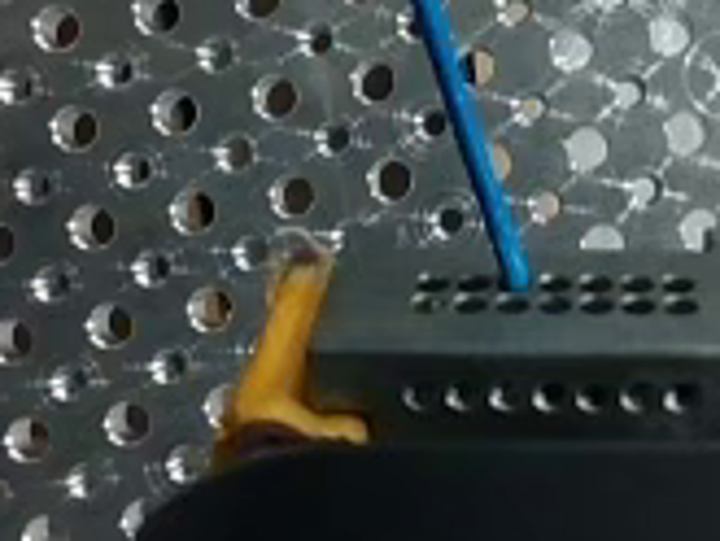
Q: What's the length of the vector from the connector at (547, 364) to the spot at (255, 93)? Tell me briefly.
A: Around 16.9 centimetres.
Q: Between the spot at (102, 124) and the connector at (547, 364), which is further from where the shot was taken? Tell me briefly.
A: The spot at (102, 124).
Q: What's the as-the-crow-flies distance from the spot at (98, 346) to the spot at (242, 71)? Tell me briefly.
A: Somewhere around 6.4 centimetres.
Q: How far is the spot at (10, 434) from the spot at (674, 98)? Tell me briefly.
A: Approximately 15.5 centimetres.
Q: Can you estimate how far the spot at (150, 482) is from the spot at (102, 124)? Answer in a sentence.
A: That's roughly 7.4 centimetres.
Q: Depth of the spot at (10, 434) from the viewer? Answer in a sentence.
A: It's about 28.7 centimetres away.
